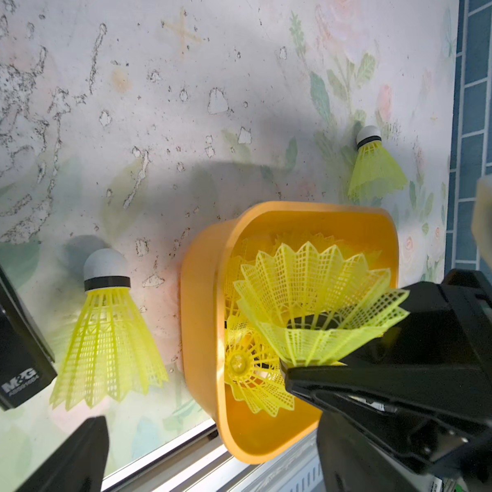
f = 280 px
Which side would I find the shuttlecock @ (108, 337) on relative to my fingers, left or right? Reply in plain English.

The lateral correction needed for the shuttlecock @ (108, 337) is to the left.

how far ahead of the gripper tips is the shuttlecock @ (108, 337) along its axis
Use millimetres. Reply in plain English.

Along the tool axis, the shuttlecock @ (108, 337) sits beyond the tool tip by 57 mm.

